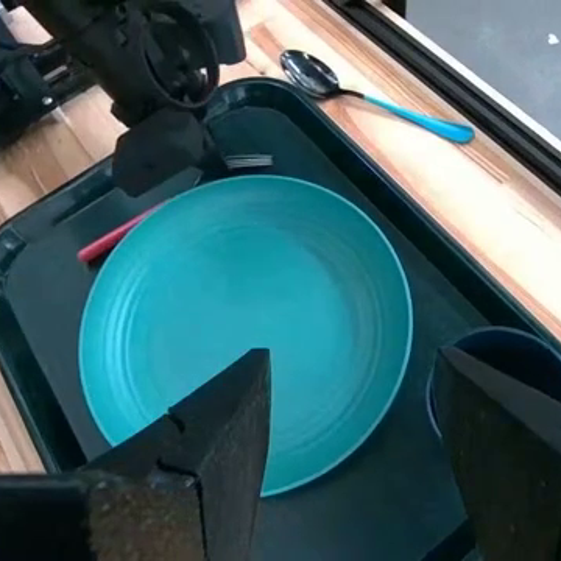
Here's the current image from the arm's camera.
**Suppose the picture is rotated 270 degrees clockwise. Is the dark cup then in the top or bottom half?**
top

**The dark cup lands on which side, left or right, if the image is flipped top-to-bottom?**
right

